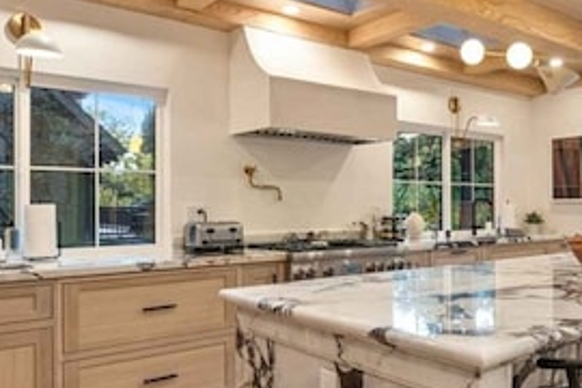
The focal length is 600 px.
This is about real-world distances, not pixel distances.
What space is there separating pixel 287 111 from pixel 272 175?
63 centimetres

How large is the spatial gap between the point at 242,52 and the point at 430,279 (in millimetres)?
2281

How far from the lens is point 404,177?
5.14 meters

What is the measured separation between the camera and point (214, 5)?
395 centimetres

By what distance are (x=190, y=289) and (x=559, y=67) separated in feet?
7.60

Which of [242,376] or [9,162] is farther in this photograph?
[9,162]

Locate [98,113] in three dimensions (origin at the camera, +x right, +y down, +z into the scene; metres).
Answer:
(-1.07, -0.48, 3.97)

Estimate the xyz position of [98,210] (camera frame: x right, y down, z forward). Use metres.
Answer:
(-1.07, 0.10, 3.94)

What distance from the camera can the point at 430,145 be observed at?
532 cm

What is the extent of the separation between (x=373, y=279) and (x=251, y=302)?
630 mm

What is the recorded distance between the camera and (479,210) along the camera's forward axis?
562 centimetres

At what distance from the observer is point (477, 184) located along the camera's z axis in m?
5.61

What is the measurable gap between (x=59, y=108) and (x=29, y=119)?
0.57 feet

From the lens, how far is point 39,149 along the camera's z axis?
150 inches

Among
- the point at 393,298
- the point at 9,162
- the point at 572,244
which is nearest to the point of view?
the point at 393,298

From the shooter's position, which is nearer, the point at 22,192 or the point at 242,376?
the point at 242,376

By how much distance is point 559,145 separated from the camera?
5463 millimetres

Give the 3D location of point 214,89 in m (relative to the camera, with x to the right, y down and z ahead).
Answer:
(-0.45, -0.68, 4.20)

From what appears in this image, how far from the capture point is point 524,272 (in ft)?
8.05

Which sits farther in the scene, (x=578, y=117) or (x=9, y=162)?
(x=578, y=117)

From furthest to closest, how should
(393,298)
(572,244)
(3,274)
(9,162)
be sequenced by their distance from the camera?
(9,162) → (3,274) → (572,244) → (393,298)

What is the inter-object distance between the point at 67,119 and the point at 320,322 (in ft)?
8.76

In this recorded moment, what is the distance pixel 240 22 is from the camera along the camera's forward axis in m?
4.07
